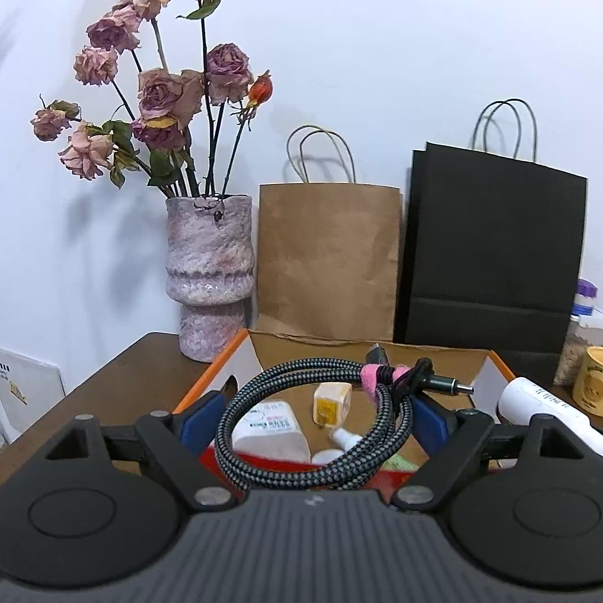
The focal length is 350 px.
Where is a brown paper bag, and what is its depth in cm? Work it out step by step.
Position in the image: (329, 239)
Endpoints: (259, 229), (398, 236)
Apparent size = sqrt((398 - 259)^2 + (236 - 229)^2) = 139 px
True size ≈ 20.3 cm
Depth = focal length * true size / apparent size = 350 * 20.3 / 139 = 51.1 cm
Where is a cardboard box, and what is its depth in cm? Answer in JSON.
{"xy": [251, 352], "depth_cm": 43.8}
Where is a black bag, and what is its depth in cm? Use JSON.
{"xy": [491, 258], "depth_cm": 40.3}
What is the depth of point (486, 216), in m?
0.391
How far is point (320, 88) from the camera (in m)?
0.458
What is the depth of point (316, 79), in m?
0.454
